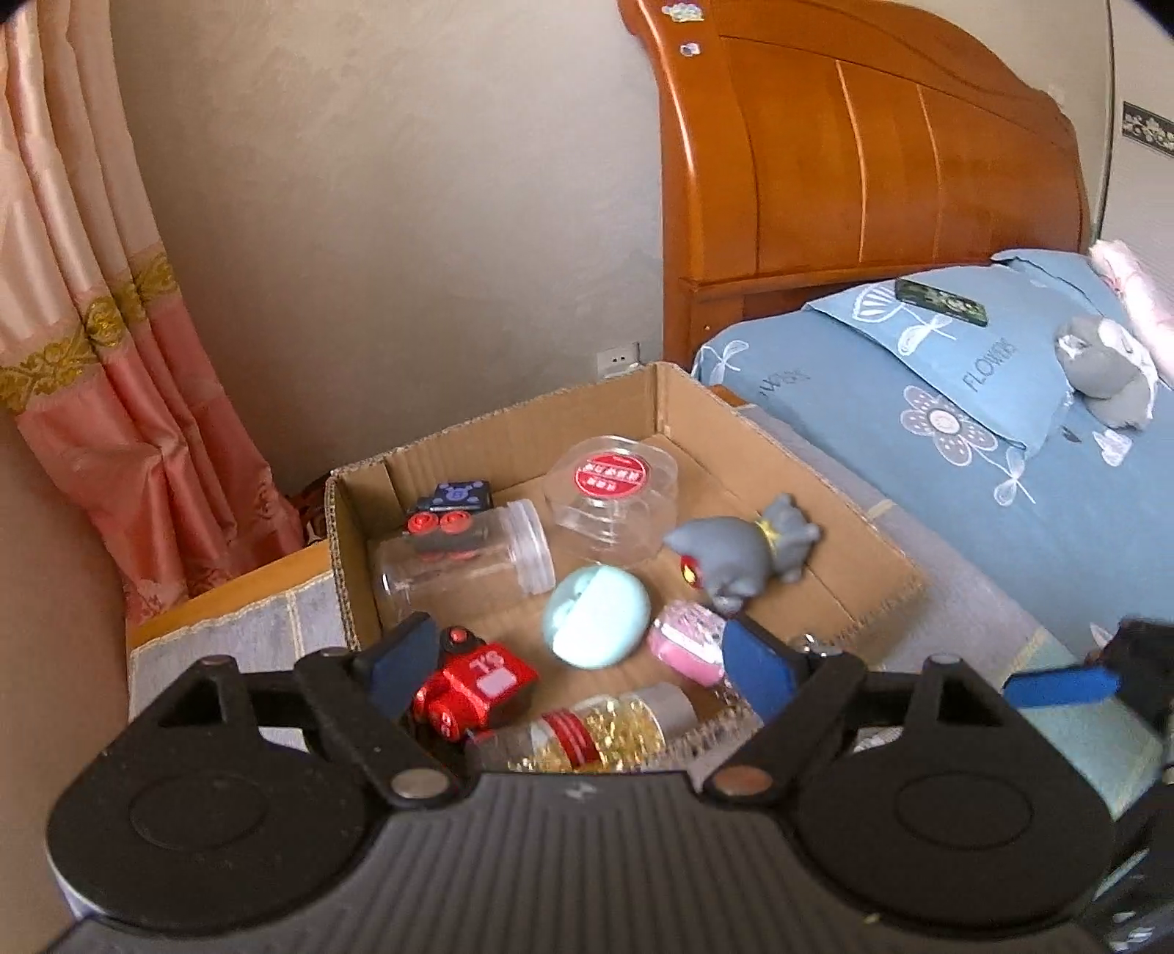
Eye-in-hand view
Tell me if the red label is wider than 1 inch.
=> Yep.
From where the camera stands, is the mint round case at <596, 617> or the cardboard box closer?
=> The nearer to the camera, of the mint round case at <596, 617> and the cardboard box, is the mint round case.
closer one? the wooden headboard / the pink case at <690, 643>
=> Between the wooden headboard and the pink case at <690, 643>, the one closer to the camera is the pink case.
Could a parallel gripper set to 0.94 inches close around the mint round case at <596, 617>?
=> Nope.
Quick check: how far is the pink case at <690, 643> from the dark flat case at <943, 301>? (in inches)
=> The pink case at <690, 643> and the dark flat case at <943, 301> are 29.9 inches apart.
